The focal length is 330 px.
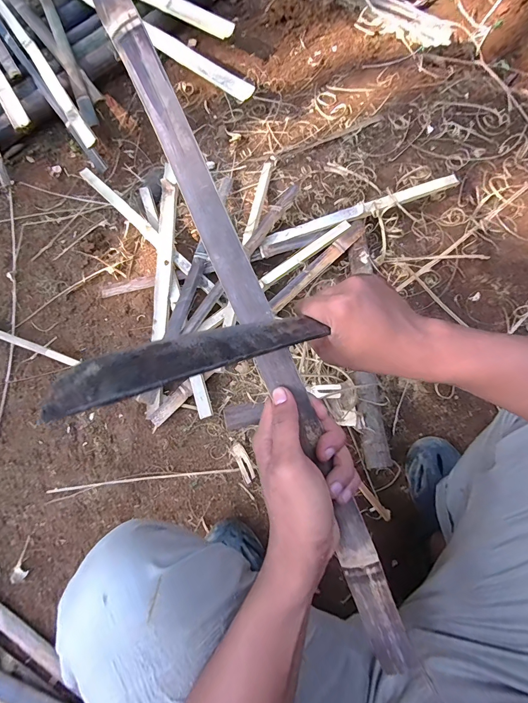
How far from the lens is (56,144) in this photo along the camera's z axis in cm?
97.4

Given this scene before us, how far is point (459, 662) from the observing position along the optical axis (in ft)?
1.198

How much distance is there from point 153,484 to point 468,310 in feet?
2.586

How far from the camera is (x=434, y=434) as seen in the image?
0.693 m

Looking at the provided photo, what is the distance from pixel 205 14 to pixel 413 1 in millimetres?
993

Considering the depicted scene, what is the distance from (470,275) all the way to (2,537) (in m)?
1.150

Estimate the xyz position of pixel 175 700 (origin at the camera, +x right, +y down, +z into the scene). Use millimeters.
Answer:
(-69, 269, 274)

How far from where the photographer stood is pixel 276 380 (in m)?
0.274

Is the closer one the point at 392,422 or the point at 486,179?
the point at 392,422

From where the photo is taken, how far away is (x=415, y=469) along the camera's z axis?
647 millimetres

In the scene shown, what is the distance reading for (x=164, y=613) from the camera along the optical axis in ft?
0.914

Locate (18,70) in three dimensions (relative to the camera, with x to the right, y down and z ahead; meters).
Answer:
(-0.732, -0.843, 0.907)

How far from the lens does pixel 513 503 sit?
0.365 meters

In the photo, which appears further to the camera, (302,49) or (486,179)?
(302,49)

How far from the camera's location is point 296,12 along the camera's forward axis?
3.437 ft

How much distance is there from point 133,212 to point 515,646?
0.986m

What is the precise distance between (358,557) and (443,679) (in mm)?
196

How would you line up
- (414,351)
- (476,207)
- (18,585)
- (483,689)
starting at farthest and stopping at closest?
(476,207)
(18,585)
(483,689)
(414,351)

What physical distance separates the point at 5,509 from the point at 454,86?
1612 mm

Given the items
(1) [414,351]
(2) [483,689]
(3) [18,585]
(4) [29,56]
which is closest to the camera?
(1) [414,351]

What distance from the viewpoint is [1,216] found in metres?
0.878

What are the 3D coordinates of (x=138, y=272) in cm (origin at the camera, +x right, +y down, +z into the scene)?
(-32.0, -20.6, 82.0)

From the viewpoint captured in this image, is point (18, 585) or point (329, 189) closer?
point (18, 585)
